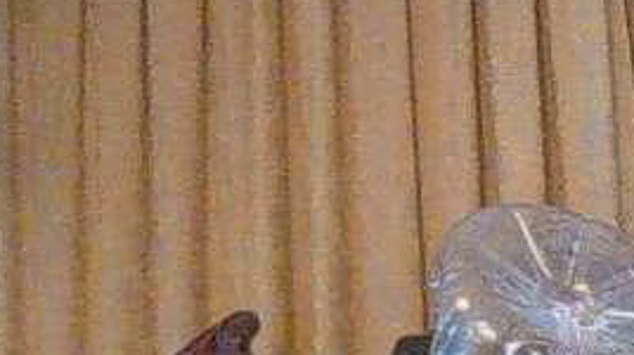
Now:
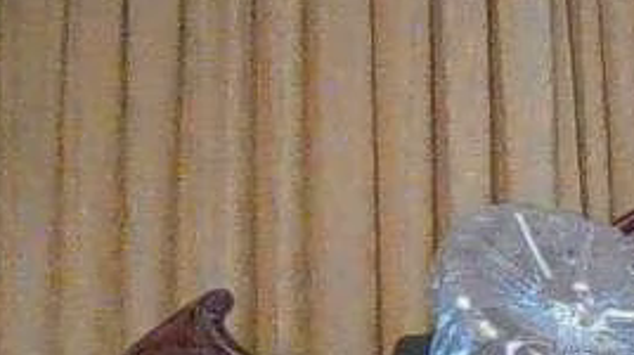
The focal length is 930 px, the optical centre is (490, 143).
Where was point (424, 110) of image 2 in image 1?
[468, 104]
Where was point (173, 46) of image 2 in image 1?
[195, 45]
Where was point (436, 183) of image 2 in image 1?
[484, 184]
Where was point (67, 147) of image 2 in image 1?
[87, 159]
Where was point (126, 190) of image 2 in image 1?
[150, 203]
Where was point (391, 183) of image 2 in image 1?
[434, 186]
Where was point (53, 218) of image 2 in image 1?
[75, 236]
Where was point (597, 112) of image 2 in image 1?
out of view
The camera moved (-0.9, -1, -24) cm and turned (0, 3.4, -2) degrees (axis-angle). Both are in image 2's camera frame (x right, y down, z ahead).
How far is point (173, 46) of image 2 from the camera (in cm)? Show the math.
In image 1: (195, 45)
Lens distortion: small
Without the rotation = (195, 45) rotated by (0, -3.4, 2) degrees = (137, 32)
Shift in x = 137 - 173 = -36 px
Pixels from centre = 137 - 490 = -353 px
Depth = (focal length * move right - pixels from centre * move ahead) / shift = (930 * (-0.9) - (-353) * (-24)) / (-36) = (-837 - 8472) / (-36) = -9309 / (-36) = 258.6 cm
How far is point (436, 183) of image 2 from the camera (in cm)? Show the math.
In image 1: (484, 184)
Lens distortion: small
Without the rotation = (484, 184) rotated by (0, -3.4, 2) degrees = (427, 183)
Shift in x = 427 - 436 = -9 px, too small to triangulate
Depth ≈ 247.2 cm
